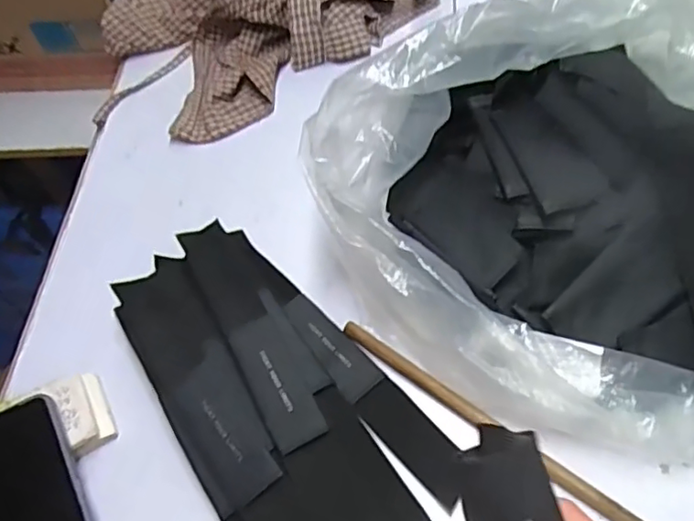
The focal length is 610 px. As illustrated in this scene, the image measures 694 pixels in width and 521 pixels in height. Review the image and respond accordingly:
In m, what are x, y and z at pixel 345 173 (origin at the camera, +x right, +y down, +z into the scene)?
(0.000, -0.065, 0.460)

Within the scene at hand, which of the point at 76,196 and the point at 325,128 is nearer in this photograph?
the point at 325,128

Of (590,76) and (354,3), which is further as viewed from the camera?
(354,3)

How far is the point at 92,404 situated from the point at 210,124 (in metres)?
0.309

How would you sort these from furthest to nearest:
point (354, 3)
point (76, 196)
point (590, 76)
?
point (354, 3)
point (76, 196)
point (590, 76)

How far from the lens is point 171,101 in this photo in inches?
26.54

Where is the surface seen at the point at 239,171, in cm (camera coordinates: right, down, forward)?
(-10.6, -8.9, 62.5)

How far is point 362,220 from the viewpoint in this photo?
16.86 inches

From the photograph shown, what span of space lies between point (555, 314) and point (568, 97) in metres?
0.183

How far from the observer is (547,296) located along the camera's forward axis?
17.77 inches

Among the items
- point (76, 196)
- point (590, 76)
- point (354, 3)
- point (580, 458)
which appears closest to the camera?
point (580, 458)

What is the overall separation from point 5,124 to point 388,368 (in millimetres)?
709

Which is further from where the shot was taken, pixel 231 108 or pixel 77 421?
pixel 231 108

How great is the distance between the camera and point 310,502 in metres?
0.418

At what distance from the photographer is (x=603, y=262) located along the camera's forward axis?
45.2 centimetres

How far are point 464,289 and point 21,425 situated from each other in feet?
1.076

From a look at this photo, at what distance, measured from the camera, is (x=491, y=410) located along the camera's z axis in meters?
0.445

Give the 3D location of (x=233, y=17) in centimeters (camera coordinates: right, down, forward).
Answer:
(-12.2, -26.5, 68.5)

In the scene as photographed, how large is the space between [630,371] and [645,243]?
0.099 meters

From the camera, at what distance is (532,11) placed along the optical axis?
0.406m

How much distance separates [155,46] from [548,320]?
0.549 metres

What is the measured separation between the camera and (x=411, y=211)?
1.675 ft

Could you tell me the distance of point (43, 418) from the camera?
0.453 metres
